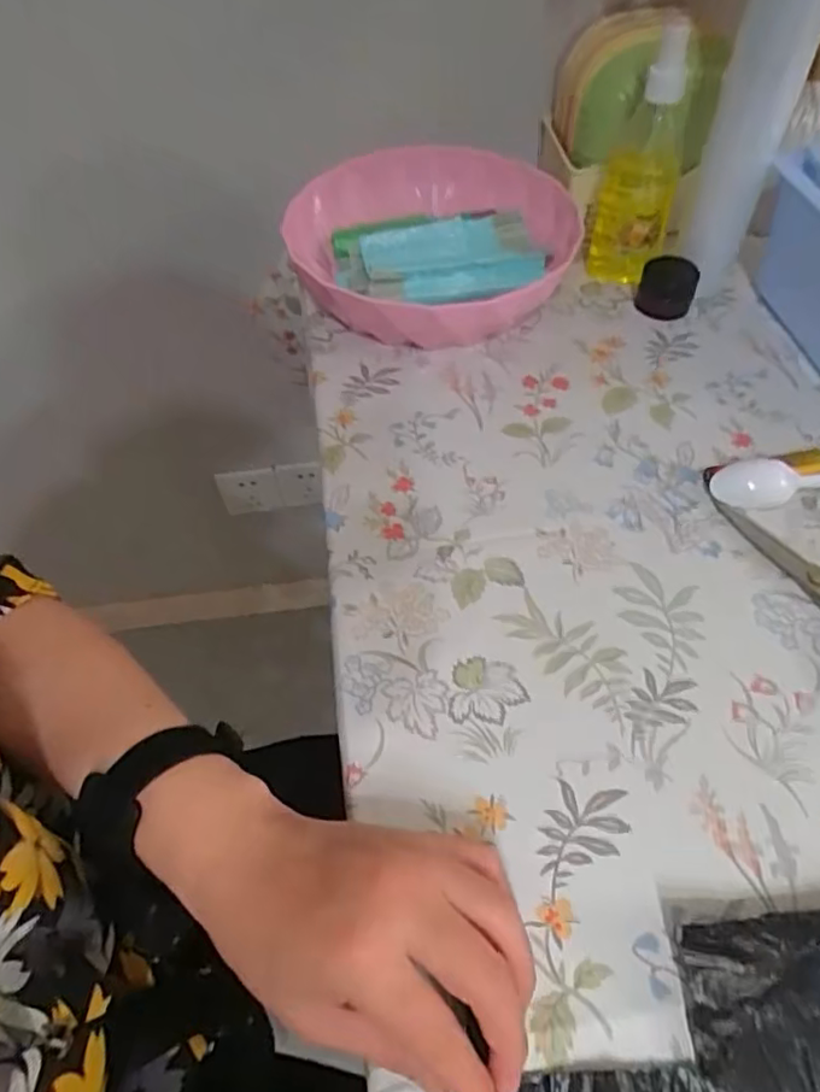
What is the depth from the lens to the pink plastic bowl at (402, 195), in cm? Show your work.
Opposite edges: (280, 231), (582, 231)
Actual span parallel to the image plane ≈ 25.5 cm
Apparent span = 582 - 280 = 302 px
Focal length ≈ 680 px
Depth = focal length × actual span / apparent span = 680 × 25.5 / 302 = 57.4 cm
